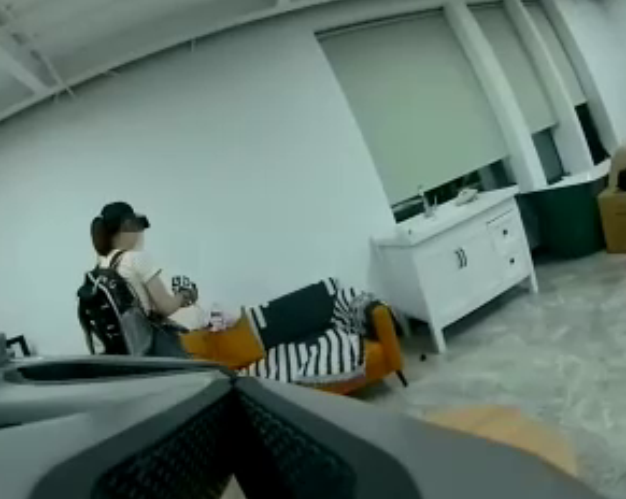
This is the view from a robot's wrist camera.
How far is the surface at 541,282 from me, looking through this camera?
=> 239.8 cm
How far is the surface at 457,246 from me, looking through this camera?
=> 208.1 cm
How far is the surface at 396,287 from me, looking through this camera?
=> 231.8 cm
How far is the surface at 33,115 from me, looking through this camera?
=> 177.5 cm
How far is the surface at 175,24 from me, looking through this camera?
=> 188.4 cm
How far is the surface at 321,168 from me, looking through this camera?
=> 234.4 cm
